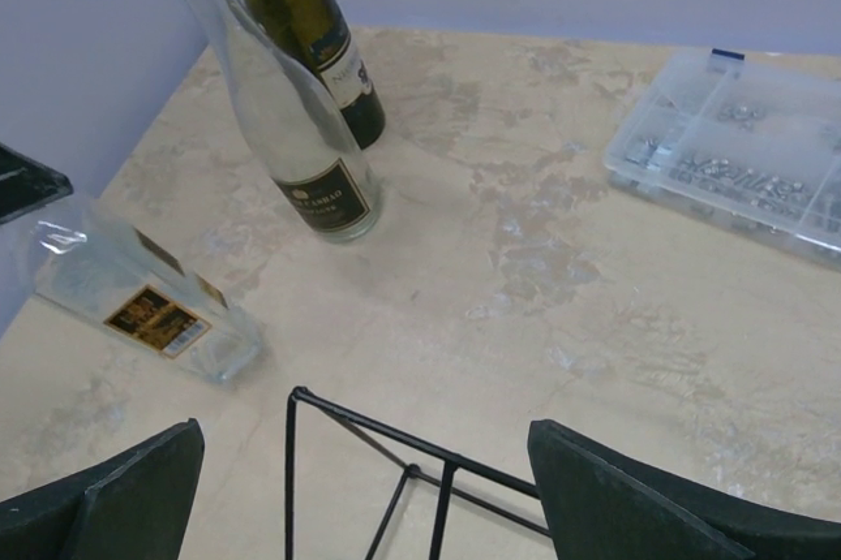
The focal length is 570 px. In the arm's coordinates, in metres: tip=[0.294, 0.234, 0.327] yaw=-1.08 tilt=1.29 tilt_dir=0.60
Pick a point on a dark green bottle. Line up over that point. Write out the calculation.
Dark green bottle: pixel (316, 35)
Where the gripper would land: (516, 552)
Gap right in the picture ≈ -0.097 m
Gap up in the picture ≈ 0.403 m
Picture right, in the arm's axes = (cos(yaw), sin(yaw)) = (cos(-1.08), sin(-1.08)) = (0.471, -0.882)
Picture up, in the arm's axes = (-sin(yaw), cos(yaw)) = (0.882, 0.471)
Move = gap right × picture right + gap up × picture up = -0.097 × (0.471, -0.882) + 0.403 × (0.882, 0.471) = (0.310, 0.275) m
New position = tip + move = (0.294, 0.234) + (0.310, 0.275) = (0.604, 0.509) m
Distance to move = √(0.310² + 0.275²) = 0.414 m
Lined up before moving (within 0.02 m)? 0.414 ≥ 0.02, so no
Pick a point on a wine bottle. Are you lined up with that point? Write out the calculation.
Wine bottle: pixel (292, 125)
Where the gripper would land: (516, 552)
Gap right in the picture ≈ -0.110 m
Gap up in the picture ≈ 0.292 m
Picture right, in the arm's axes = (cos(yaw), sin(yaw)) = (cos(-1.08), sin(-1.08)) = (0.471, -0.882)
Picture up, in the arm's axes = (-sin(yaw), cos(yaw)) = (0.882, 0.471)
Move = gap right × picture right + gap up × picture up = -0.110 × (0.471, -0.882) + 0.292 × (0.882, 0.471) = (0.206, 0.235) m
New position = tip + move = (0.294, 0.234) + (0.206, 0.235) = (0.500, 0.469) m
Distance to move = √(0.206² + 0.235²) = 0.313 m
Lined up (within 0.02 m)? 0.313 ≥ 0.02, so no
